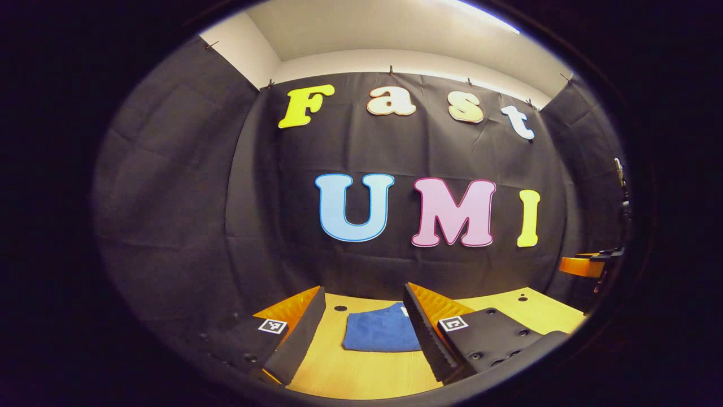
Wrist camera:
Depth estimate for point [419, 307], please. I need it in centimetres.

Approximately 9.7 cm

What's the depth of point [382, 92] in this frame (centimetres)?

Approximately 71.5 cm

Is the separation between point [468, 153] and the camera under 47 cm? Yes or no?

No

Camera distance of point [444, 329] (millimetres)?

Approximately 60 mm

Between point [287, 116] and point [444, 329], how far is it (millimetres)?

Approximately 974 mm

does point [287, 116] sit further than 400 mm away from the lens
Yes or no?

Yes

